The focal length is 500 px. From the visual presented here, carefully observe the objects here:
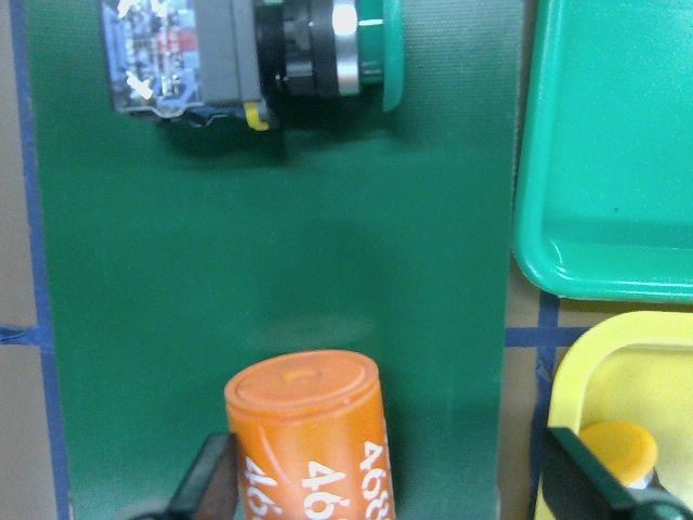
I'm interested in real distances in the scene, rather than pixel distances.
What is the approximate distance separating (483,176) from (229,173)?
0.080 metres

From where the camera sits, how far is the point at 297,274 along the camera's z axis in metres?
0.164

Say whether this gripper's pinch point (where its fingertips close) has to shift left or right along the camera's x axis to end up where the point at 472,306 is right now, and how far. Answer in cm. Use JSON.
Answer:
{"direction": "right", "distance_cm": 2.9}

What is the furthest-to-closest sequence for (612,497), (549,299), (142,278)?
(549,299) → (142,278) → (612,497)

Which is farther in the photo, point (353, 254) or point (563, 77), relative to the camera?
point (563, 77)

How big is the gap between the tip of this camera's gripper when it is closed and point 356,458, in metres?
0.023

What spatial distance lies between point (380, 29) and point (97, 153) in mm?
92

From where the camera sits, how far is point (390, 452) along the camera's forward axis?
0.577ft

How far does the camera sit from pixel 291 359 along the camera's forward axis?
164 mm

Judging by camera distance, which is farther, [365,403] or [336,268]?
[336,268]

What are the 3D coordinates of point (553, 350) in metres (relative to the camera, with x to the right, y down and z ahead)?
(0.099, 0.044, 0.244)

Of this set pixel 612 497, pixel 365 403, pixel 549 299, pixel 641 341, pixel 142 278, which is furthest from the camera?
pixel 549 299

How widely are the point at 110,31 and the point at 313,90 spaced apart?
0.052 m

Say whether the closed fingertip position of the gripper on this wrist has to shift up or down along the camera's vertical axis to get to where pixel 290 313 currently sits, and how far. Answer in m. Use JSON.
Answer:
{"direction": "up", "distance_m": 0.040}

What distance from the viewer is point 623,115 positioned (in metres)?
0.225

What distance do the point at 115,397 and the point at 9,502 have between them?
14.5 centimetres

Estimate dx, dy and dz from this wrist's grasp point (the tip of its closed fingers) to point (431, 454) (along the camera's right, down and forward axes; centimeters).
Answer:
(1.7, 1.0, 1.6)

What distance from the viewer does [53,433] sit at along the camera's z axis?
0.245m

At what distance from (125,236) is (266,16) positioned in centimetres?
8.0

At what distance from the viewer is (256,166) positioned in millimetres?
157

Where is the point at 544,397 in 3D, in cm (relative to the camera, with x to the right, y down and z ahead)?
(9.6, 6.8, 24.8)

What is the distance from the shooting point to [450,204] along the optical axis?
16.1 centimetres

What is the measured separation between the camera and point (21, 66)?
0.216m

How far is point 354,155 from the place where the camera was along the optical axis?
15.8 centimetres

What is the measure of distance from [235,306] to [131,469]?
69 millimetres

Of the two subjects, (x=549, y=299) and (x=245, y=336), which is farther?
(x=549, y=299)

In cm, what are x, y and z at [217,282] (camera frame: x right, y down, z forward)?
(-4.3, 0.7, 16.3)
